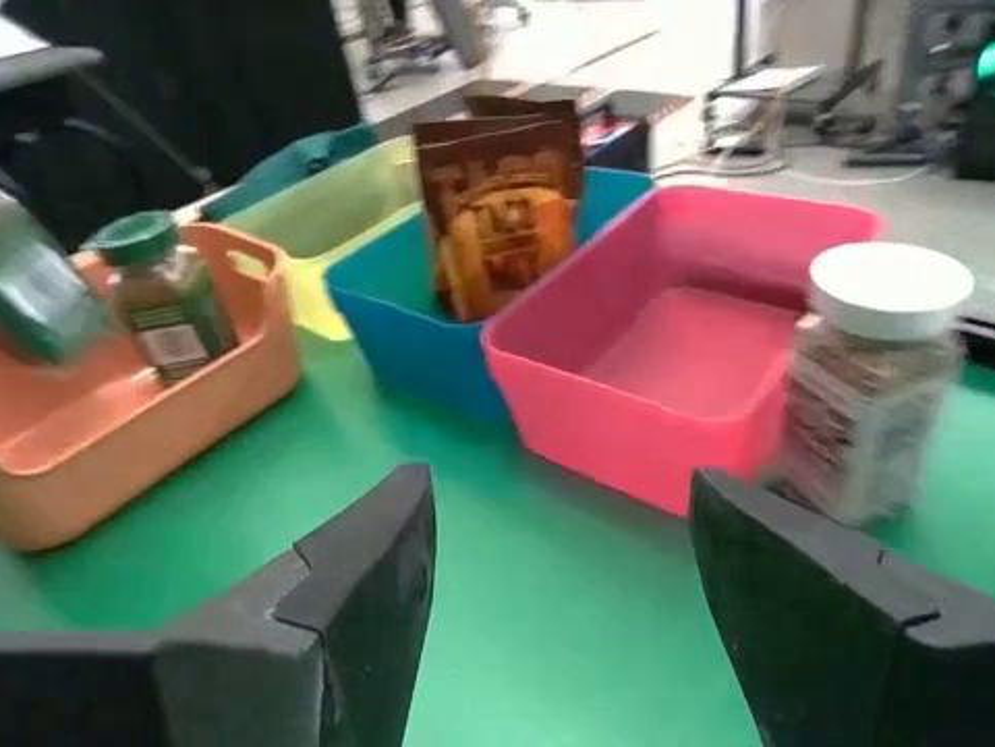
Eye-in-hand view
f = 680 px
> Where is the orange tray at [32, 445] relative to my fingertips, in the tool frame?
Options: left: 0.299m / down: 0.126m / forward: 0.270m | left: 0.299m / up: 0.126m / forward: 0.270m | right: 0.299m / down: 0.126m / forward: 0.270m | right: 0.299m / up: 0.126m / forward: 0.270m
left: 0.299m / down: 0.126m / forward: 0.270m
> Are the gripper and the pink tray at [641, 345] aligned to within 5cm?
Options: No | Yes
No
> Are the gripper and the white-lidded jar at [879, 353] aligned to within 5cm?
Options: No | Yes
No
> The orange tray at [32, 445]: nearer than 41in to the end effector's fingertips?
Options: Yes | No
Yes
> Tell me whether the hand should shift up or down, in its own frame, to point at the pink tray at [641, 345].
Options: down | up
down
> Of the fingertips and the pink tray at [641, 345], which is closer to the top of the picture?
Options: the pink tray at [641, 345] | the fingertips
the pink tray at [641, 345]
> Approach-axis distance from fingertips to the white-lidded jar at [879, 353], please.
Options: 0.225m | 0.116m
0.116m
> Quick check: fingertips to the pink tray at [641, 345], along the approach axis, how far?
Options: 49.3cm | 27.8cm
27.8cm
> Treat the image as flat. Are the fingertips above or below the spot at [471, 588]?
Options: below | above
above
